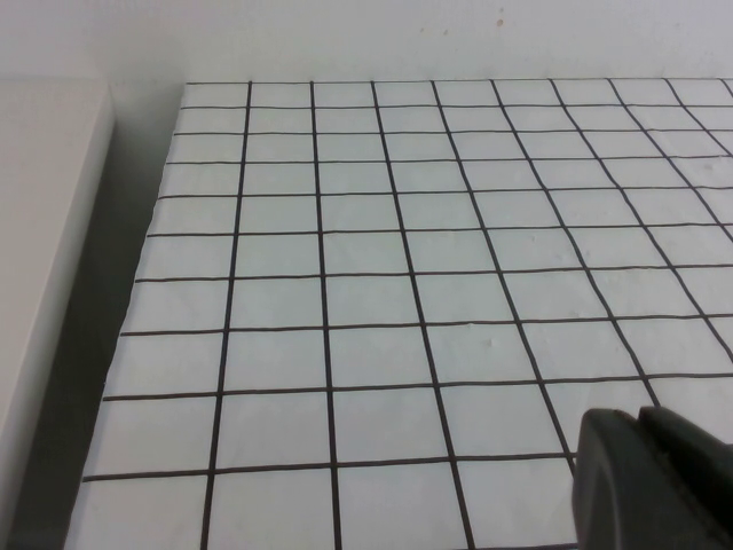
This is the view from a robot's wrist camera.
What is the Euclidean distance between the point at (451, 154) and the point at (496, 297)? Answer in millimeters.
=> 132 mm.
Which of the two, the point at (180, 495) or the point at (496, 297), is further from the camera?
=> The point at (496, 297).
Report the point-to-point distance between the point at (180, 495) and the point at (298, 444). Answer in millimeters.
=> 48 mm.
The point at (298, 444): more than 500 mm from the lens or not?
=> No.
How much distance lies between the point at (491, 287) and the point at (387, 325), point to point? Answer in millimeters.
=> 62 mm.
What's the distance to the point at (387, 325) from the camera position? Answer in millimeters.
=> 327 mm.
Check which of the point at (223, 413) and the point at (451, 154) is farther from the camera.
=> The point at (451, 154).
